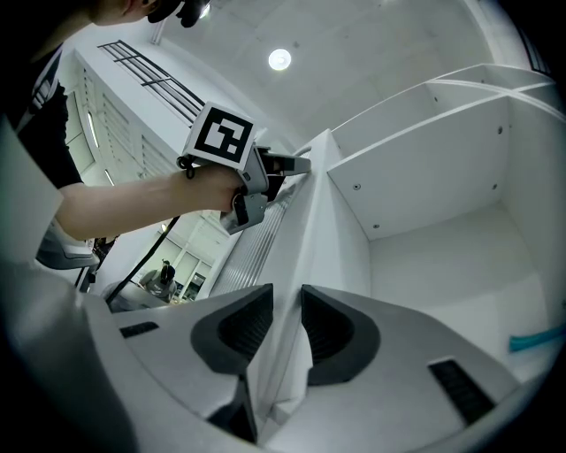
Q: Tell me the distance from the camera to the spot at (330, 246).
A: About 6 in.
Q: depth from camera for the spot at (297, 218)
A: About 7 in.
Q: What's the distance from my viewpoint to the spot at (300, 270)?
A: About 5 in.
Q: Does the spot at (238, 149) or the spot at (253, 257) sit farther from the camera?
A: The spot at (253, 257).
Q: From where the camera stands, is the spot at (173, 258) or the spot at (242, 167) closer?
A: The spot at (242, 167).
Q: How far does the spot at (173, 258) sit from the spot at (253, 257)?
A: About 220 in.
